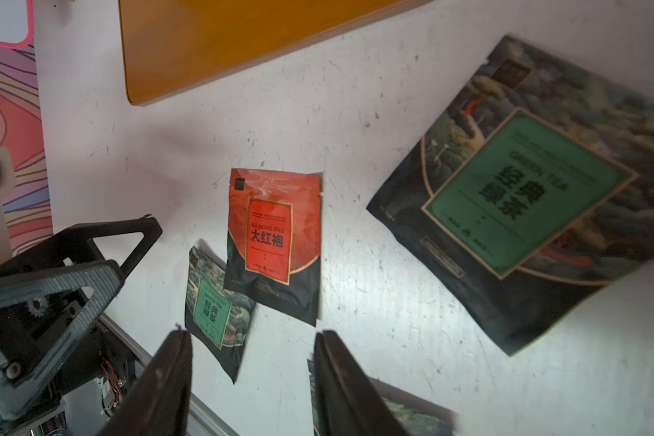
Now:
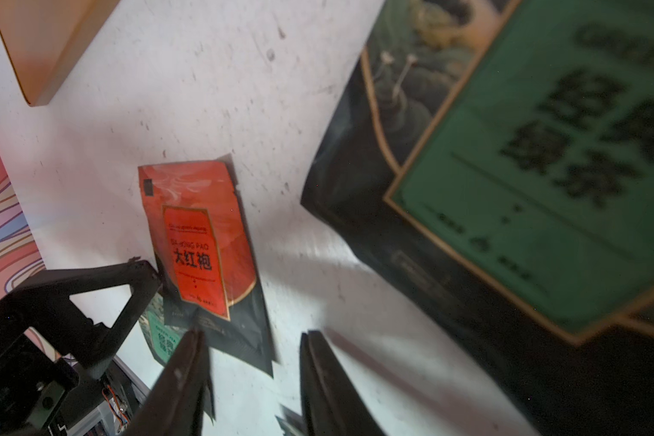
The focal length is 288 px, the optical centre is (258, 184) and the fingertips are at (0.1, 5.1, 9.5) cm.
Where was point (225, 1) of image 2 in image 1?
[345, 89]
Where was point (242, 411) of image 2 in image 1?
[270, 366]
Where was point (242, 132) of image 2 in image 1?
[335, 161]
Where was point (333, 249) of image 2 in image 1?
[381, 237]
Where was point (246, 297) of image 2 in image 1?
[306, 268]
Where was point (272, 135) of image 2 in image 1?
[356, 166]
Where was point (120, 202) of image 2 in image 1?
[198, 192]
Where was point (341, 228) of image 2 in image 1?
[390, 224]
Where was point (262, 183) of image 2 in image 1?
[341, 193]
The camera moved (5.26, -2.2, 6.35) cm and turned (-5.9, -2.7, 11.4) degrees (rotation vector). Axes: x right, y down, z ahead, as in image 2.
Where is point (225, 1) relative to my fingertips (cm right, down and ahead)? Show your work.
In image 1: (345, 89)
Lens distortion: small
Without the rotation = (345, 89) rotated by (5.9, 2.7, -11.4) degrees = (339, 35)
Parallax in x = 339 - 225 = 114 px
Pixels from centre = 339 - 258 = 81 px
Depth = (focal length * move right - pixels from centre * move ahead) / parallax = (288 * 5.26 - 81 * 6.35) / 114 = (1514.88 - 514.35) / 114 = 1000.53 / 114 = 8.8 cm
Right of the camera ~ -1.0 cm
Down from the camera ~ -5.2 cm
Offset = (right, down, depth) - fingertips = (-1.0, -5.2, 8.8) - (0.1, 5.1, 9.5) = (-1.1, -10.3, -0.7) cm
Between the fingers? no
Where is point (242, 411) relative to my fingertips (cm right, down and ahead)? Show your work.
In image 1: (270, 366)
Lens distortion: small
Without the rotation = (270, 366) rotated by (5.9, 2.7, -11.4) degrees = (314, 321)
Parallax in y = 321 - 411 = -90 px
Pixels from centre = 321 - 184 = 137 px
Depth = (focal length * move down - pixels from centre * move ahead) / parallax = (288 * (-2.2) - 137 * 6.35) / (-90) = (-633.6 - 869.95) / (-90) = -1503.55 / (-90) = 16.7 cm
Right of the camera ~ -0.9 cm
Down from the camera ~ 12.3 cm
Offset = (right, down, depth) - fingertips = (-0.9, 12.3, 16.7) - (0.1, 5.1, 9.5) = (-1.0, 7.2, 7.2) cm
Between the fingers? no
